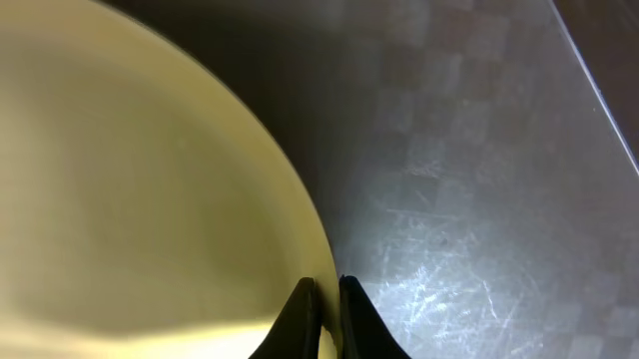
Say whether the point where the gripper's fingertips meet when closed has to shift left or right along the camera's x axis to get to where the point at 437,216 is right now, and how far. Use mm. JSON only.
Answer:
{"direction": "right", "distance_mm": 38}

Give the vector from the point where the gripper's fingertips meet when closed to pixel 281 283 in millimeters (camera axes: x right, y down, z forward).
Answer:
(-12, -1, 7)

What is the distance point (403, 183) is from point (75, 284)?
107mm

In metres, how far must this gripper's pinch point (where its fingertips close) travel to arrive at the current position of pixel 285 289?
0.013

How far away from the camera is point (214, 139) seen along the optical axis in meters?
0.093

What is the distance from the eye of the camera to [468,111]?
0.322 feet

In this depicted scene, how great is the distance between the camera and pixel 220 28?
8.8 centimetres

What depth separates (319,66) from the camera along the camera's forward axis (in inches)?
3.63

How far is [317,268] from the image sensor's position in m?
0.093

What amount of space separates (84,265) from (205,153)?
0.173ft

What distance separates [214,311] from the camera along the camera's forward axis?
10.3 cm

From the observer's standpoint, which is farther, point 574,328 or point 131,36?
point 574,328

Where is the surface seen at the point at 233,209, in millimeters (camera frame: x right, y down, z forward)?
(-27, 9, 97)

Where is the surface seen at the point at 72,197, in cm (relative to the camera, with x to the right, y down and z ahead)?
(-7.4, 0.5, 9.5)

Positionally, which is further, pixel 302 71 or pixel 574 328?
pixel 574 328

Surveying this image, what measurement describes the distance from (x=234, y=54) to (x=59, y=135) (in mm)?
55

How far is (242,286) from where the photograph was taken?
102mm

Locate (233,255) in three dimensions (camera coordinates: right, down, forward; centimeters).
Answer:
(-2.8, 2.3, 10.0)

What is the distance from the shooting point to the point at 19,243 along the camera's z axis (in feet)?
0.316

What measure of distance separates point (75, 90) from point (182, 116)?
3.0 cm

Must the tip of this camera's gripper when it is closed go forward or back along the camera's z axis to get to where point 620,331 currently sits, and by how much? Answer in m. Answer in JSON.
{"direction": "forward", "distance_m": 0.023}

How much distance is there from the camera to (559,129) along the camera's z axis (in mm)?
102

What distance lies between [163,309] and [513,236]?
0.116 m

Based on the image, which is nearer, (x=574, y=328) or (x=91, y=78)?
(x=91, y=78)

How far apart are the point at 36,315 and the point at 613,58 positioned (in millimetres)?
195
